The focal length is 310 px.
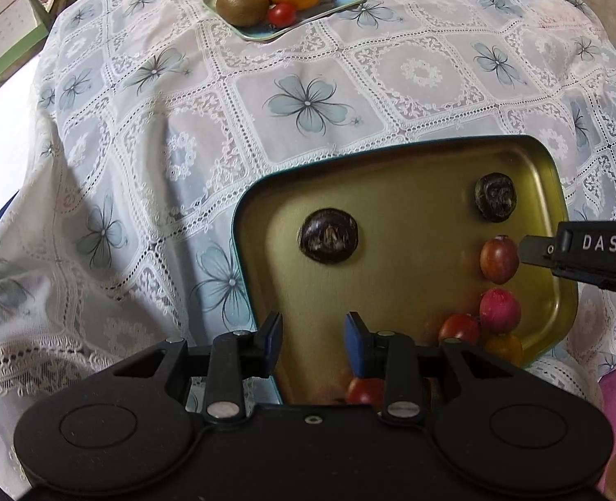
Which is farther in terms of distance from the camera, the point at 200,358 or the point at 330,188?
the point at 330,188

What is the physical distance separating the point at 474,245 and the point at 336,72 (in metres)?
0.217

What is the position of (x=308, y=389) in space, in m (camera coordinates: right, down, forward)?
(0.000, 0.108, 0.222)

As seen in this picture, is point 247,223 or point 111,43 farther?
point 111,43

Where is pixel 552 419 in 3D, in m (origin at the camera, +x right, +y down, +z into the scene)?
(0.055, 0.039, 0.045)

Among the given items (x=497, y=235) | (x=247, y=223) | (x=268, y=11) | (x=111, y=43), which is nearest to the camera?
(x=247, y=223)

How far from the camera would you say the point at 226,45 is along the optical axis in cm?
27.4

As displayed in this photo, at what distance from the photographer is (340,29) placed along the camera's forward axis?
28.8cm

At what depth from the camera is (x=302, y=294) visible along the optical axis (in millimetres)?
229

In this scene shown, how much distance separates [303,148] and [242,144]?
0.051 m

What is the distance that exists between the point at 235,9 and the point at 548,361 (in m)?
0.483

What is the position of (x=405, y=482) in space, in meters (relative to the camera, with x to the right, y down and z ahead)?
(0.017, 0.041, 0.040)

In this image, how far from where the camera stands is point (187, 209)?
254 mm

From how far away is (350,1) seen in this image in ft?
0.989

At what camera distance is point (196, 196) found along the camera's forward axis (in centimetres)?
24.9

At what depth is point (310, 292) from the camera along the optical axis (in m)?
0.230

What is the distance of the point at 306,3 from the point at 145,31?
0.207 m

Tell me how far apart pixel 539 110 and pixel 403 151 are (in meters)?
0.245

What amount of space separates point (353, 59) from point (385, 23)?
8.8 centimetres

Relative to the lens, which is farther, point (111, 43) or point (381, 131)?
point (111, 43)

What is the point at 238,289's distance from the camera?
24.3 cm

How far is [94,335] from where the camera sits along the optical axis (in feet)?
0.535

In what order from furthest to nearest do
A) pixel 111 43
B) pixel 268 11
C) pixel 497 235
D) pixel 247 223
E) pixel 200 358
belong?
pixel 111 43, pixel 268 11, pixel 497 235, pixel 247 223, pixel 200 358
